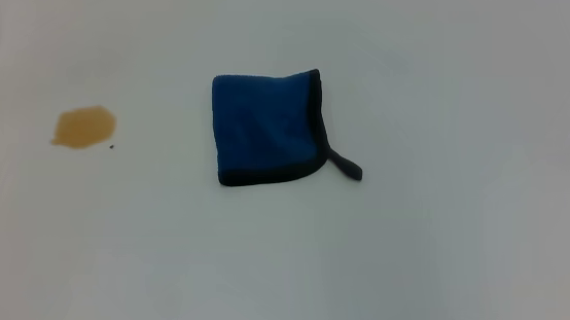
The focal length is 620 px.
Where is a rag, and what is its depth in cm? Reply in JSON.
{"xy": [261, 128], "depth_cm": 58.3}
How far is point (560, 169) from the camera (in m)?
0.552
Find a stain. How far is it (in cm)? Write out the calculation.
Pixel: (82, 128)
Edge pixels: (56, 127), (115, 127)
Apparent size = 115 - 56 = 59 px
Real size ≈ 5.8 cm
Distance from the camera = focal length × real size / apparent size = 620 × 5.8 / 59 = 60.9 cm
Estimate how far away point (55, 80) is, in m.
0.643
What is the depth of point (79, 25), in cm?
68.5
